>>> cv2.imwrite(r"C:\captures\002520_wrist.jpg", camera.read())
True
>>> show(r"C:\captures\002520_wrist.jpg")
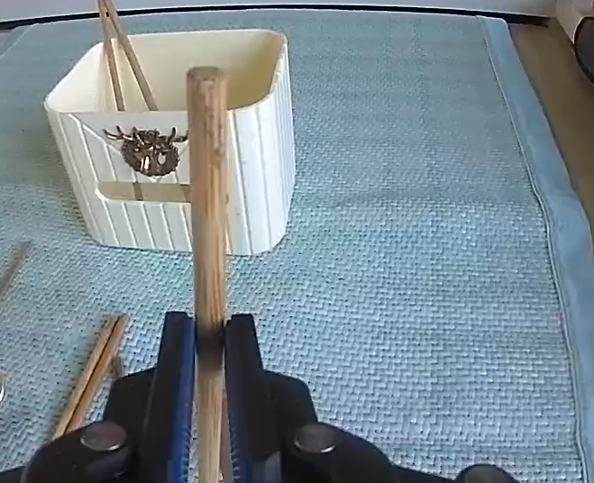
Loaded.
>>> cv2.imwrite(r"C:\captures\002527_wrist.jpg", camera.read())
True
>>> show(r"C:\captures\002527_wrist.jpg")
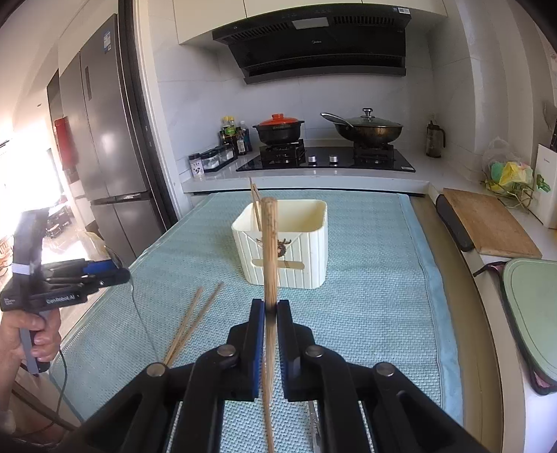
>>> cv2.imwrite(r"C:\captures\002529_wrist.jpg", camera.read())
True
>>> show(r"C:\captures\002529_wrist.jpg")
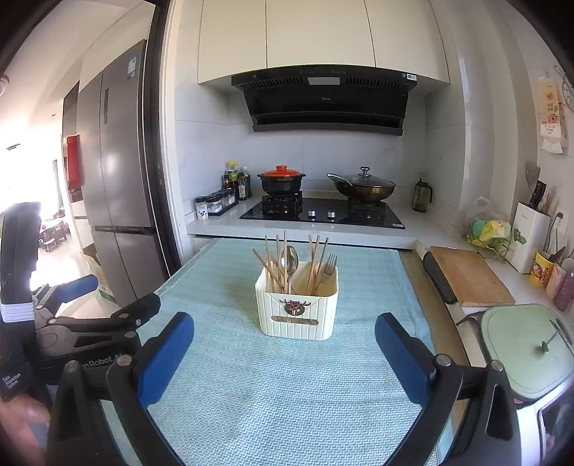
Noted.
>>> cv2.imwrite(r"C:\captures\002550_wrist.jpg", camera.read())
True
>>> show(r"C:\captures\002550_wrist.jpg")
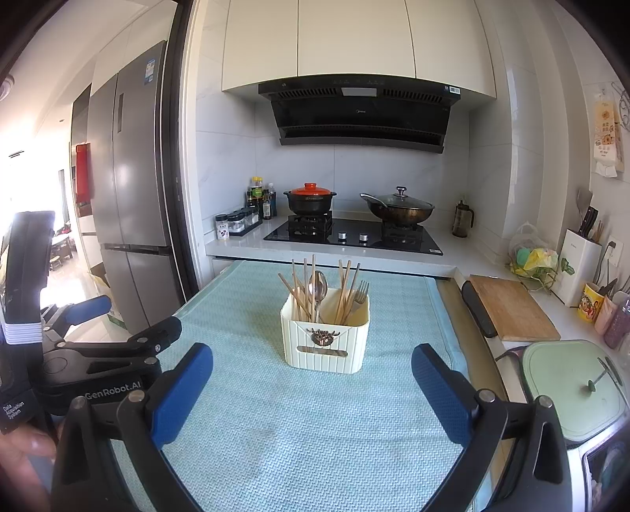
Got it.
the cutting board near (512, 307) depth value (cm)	47.9
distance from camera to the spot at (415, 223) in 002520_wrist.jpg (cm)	41.9
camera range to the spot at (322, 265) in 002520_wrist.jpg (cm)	40.0
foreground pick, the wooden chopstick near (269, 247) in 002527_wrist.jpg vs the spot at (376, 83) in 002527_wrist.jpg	wooden chopstick near (269, 247) in 002527_wrist.jpg
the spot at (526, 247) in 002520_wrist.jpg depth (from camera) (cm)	40.1
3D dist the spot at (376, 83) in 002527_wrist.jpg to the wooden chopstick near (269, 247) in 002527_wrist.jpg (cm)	130.4
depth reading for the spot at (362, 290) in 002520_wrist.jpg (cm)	38.3
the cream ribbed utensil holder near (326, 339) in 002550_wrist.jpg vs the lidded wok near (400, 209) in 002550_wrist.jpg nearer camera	cream ribbed utensil holder
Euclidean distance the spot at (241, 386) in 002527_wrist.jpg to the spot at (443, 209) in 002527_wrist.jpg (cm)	67.3
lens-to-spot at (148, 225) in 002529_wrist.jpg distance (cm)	97.4
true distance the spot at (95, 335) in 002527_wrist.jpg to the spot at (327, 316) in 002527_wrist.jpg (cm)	48.4
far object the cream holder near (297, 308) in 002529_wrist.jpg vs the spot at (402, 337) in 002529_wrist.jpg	cream holder near (297, 308) in 002529_wrist.jpg
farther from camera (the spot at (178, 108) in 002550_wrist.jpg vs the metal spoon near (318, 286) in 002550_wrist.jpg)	spot at (178, 108) in 002550_wrist.jpg
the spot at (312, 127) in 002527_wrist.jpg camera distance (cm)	124.4
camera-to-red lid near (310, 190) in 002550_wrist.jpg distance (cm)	106.9
